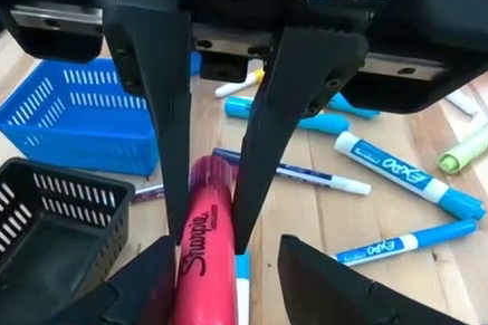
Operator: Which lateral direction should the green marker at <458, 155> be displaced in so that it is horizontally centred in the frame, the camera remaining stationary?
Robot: left
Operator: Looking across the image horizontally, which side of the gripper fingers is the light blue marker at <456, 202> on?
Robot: right
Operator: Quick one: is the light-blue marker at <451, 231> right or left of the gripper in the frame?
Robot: right
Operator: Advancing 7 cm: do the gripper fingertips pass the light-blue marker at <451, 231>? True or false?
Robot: false
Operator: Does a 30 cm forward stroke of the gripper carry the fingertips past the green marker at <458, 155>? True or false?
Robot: true
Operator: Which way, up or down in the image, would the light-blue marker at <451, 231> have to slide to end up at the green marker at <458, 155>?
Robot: up
